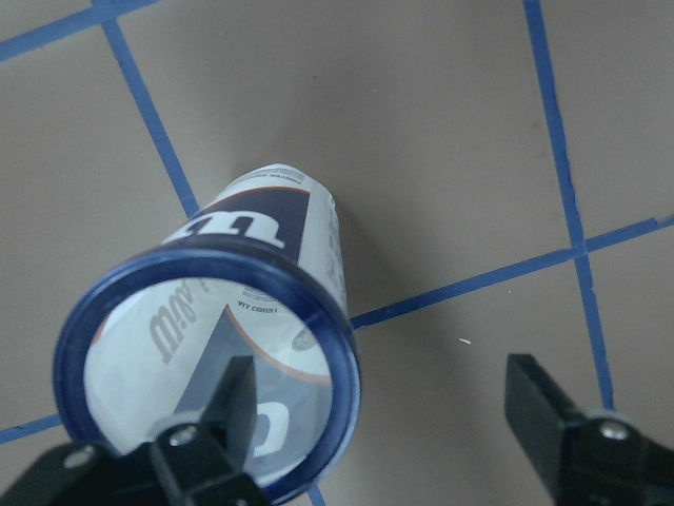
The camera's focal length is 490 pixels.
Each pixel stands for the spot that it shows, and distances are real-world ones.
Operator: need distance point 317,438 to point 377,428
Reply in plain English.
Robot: roughly 262 mm
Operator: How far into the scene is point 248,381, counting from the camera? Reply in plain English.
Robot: Around 138 mm.
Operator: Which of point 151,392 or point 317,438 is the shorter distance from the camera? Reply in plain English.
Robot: Pretty sure it's point 317,438.
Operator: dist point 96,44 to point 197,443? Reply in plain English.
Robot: I'd say 277 mm.
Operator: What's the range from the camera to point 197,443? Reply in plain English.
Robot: Approximately 101 mm.
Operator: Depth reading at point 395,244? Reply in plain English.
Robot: Approximately 335 mm.
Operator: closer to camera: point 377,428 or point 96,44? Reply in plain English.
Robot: Should be point 96,44.
